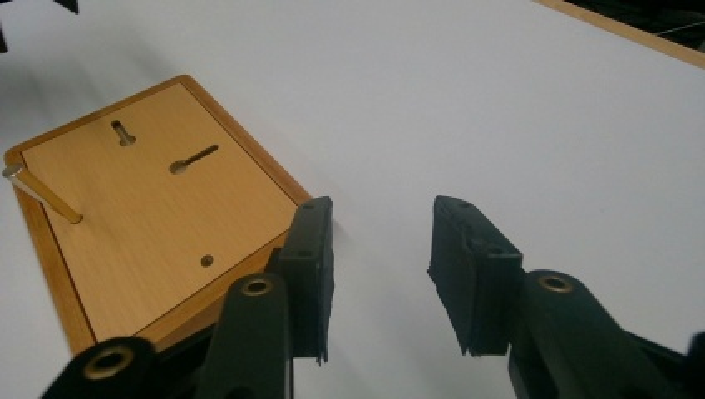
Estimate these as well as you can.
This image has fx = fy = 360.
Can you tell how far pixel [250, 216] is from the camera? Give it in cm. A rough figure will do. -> 18 cm
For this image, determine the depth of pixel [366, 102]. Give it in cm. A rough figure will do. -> 27 cm
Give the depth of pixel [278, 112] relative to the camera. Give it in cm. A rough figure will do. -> 27 cm
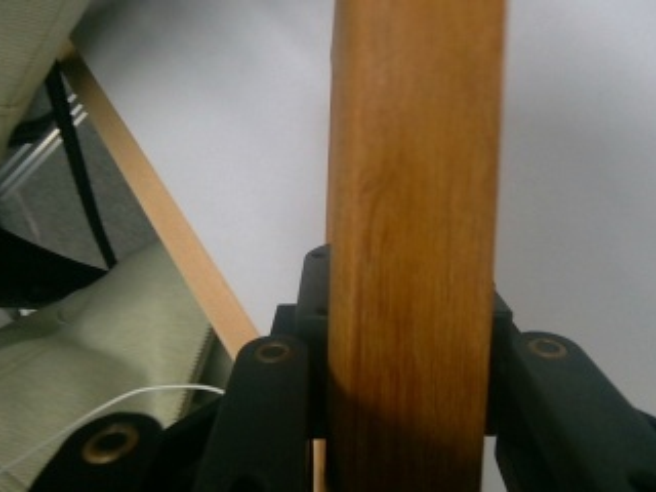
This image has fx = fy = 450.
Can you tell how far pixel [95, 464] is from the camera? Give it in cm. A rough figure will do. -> 6 cm
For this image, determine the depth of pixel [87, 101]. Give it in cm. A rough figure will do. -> 26 cm
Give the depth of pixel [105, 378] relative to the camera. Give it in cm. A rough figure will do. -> 28 cm
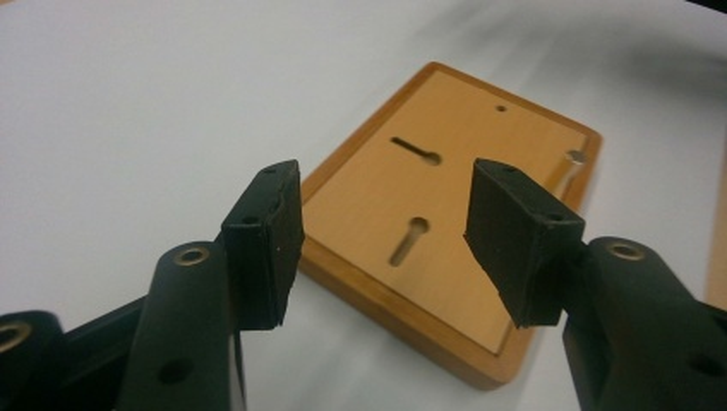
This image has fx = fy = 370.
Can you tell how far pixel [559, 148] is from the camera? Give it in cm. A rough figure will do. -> 22 cm
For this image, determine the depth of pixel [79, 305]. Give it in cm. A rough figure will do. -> 16 cm
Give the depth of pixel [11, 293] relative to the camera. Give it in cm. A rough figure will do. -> 16 cm
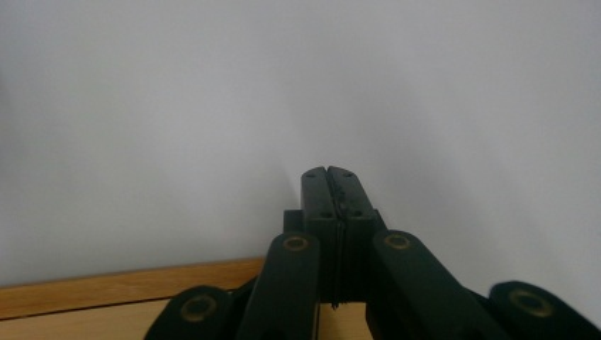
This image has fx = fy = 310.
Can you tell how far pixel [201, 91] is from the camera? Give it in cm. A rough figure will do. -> 14 cm
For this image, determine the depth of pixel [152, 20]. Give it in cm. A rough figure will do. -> 14 cm
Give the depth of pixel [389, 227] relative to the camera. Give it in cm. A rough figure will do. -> 14 cm
